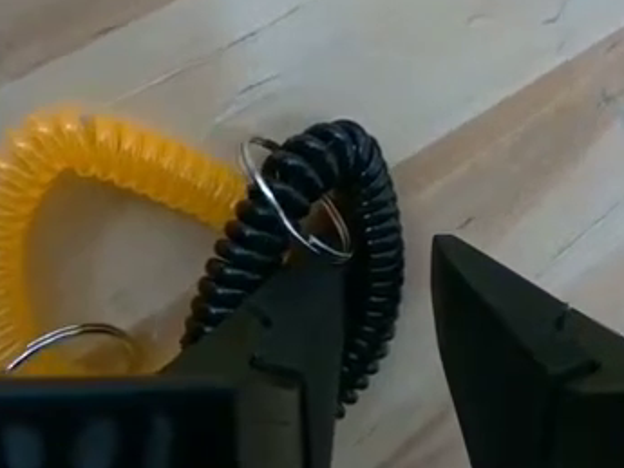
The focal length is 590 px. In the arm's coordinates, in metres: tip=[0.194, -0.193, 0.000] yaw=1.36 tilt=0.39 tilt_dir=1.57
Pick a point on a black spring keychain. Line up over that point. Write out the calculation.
Black spring keychain: pixel (368, 215)
Where the gripper would land: (390, 257)
Offset right in the picture ≈ -0.008 m
Offset up in the picture ≈ 0.012 m
Picture right, in the arm's axes = (cos(yaw), sin(yaw)) = (cos(1.36), sin(1.36)) = (0.209, 0.978)
Picture up, in the arm's axes = (-sin(yaw), cos(yaw)) = (-0.978, 0.209)
Move = offset right × picture right + offset up × picture up = -0.008 × (0.209, 0.978) + 0.012 × (-0.978, 0.209) = (-0.013, -0.005) m
Goal = tip + move = (0.194, -0.193) + (-0.013, -0.005) = (0.181, -0.198) m
Length of the move = √((-0.013)² + (-0.005)²) = 0.014 m
Lined up before moving (within 0.02 m)? 0.014 < 0.02, so yes
